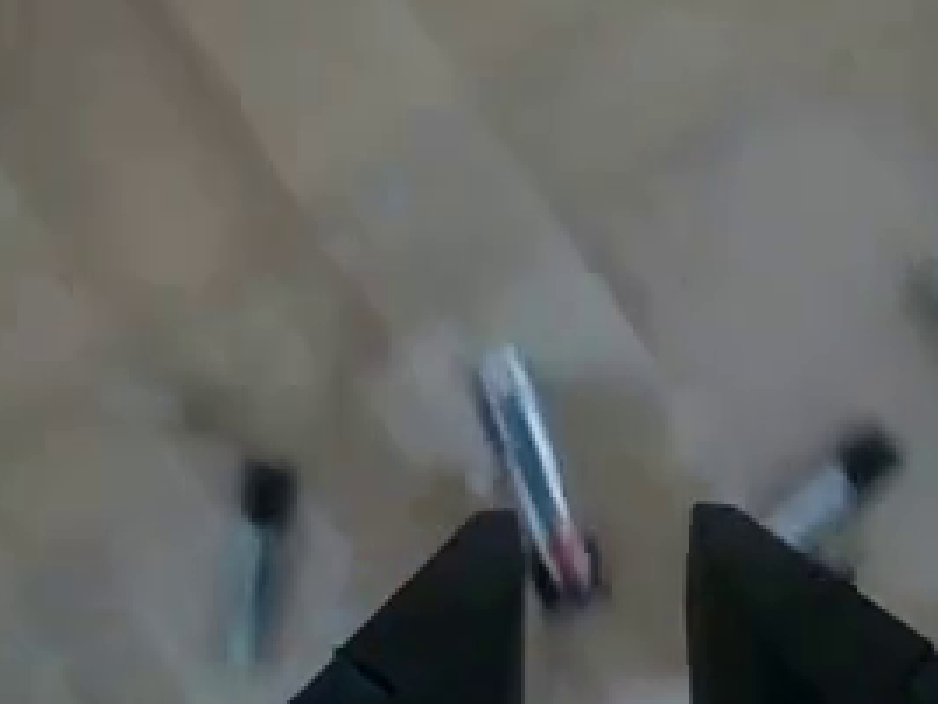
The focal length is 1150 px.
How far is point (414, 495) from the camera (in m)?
0.231
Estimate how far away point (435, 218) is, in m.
0.234
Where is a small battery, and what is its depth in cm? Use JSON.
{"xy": [561, 551], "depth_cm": 22.6}
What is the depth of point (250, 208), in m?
0.239
